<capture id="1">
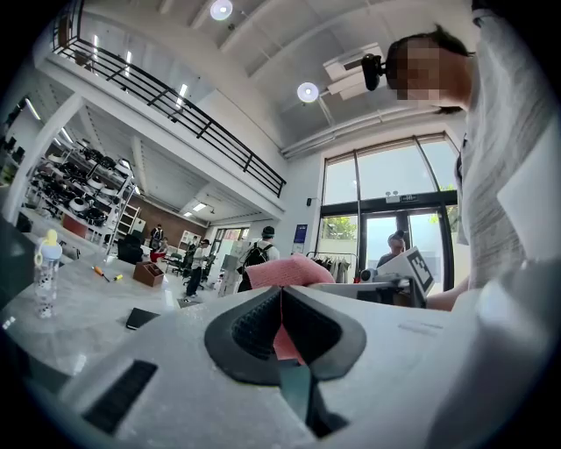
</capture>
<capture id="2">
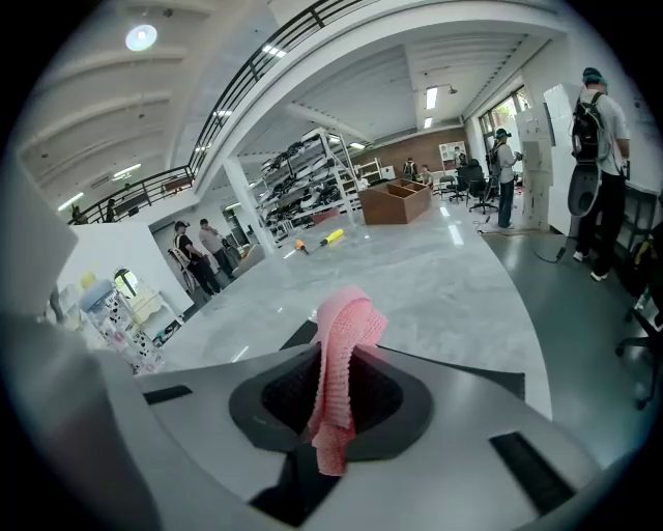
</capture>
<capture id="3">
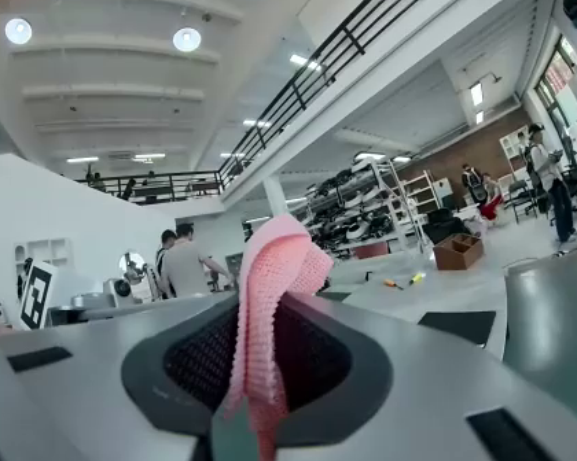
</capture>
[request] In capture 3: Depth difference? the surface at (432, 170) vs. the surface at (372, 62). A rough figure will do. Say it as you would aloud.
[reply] three hundred sixty-two centimetres
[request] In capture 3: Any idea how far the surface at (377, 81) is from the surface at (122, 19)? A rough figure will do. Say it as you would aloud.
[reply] four hundred eighty-eight centimetres
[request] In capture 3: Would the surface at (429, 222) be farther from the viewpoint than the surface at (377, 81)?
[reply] yes
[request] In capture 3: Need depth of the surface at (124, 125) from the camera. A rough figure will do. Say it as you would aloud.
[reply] four hundred twenty-five centimetres
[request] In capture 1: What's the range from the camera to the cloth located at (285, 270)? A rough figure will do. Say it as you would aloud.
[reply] fourteen centimetres
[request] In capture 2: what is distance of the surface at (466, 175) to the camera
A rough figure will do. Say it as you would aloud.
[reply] two hundred seventy-two centimetres
